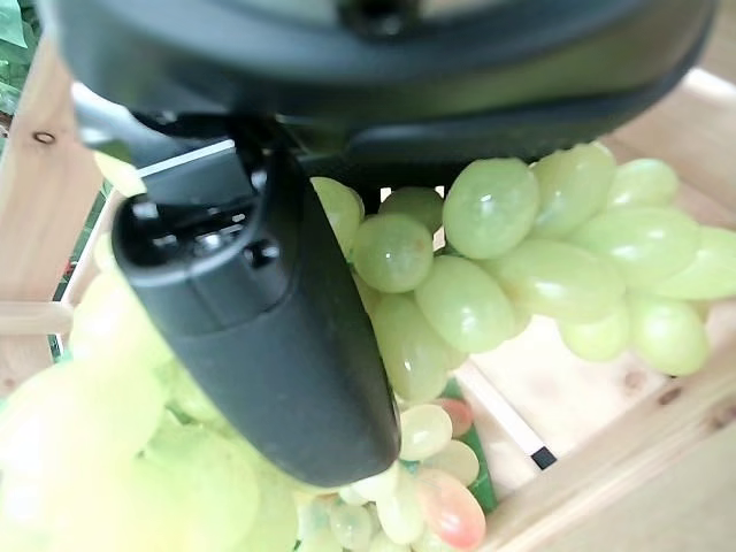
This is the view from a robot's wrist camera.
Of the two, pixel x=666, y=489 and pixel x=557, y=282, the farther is pixel x=666, y=489.
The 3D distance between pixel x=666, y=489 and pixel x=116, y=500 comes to 18.5 cm.
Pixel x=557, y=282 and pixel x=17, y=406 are 11.7 cm apart.
